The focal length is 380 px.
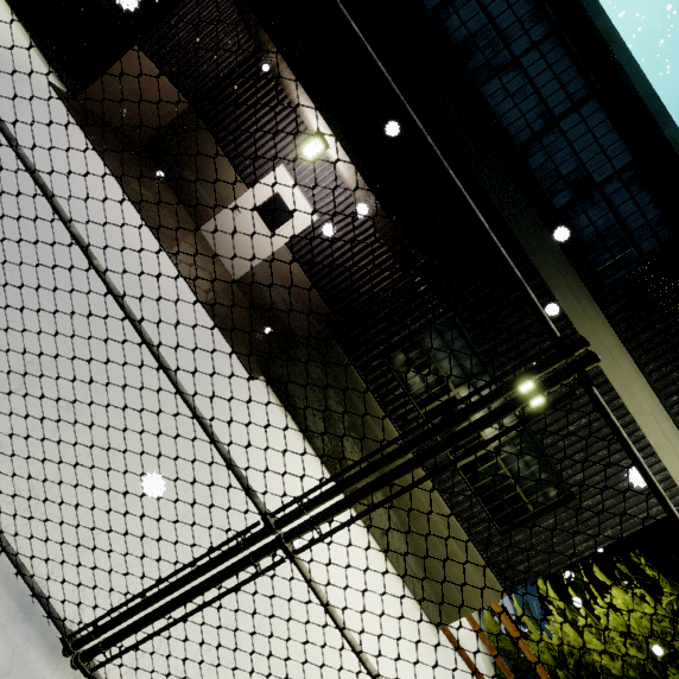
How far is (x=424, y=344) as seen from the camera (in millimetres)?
6907

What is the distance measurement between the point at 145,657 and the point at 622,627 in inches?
438

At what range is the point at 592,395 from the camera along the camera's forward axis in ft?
5.42

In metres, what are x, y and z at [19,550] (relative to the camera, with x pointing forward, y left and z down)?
(2.12, 1.85, 1.22)

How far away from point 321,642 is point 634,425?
20.0ft

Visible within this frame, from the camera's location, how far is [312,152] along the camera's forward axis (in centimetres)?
727

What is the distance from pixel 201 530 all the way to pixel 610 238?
7391mm

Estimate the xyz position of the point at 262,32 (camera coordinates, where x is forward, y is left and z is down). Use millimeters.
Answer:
(6306, 1275, -5015)

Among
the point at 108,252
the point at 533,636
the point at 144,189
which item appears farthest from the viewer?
the point at 533,636

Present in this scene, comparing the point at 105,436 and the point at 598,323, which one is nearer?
the point at 105,436

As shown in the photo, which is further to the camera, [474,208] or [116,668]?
[116,668]

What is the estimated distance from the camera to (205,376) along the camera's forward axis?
521cm

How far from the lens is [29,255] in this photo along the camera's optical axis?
358 centimetres

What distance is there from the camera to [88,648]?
2.02 meters

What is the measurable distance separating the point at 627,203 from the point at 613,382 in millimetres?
2972

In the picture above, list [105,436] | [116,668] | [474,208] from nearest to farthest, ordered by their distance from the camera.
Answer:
1. [474,208]
2. [116,668]
3. [105,436]

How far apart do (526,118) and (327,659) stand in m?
8.12

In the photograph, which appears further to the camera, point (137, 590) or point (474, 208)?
point (137, 590)

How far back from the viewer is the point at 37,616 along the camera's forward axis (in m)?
2.01

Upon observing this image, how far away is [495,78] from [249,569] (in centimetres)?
791

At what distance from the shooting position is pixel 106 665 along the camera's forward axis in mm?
2153

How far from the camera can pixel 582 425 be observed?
6649 millimetres

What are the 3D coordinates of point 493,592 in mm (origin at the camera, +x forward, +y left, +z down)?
(7057, -2846, 4738)
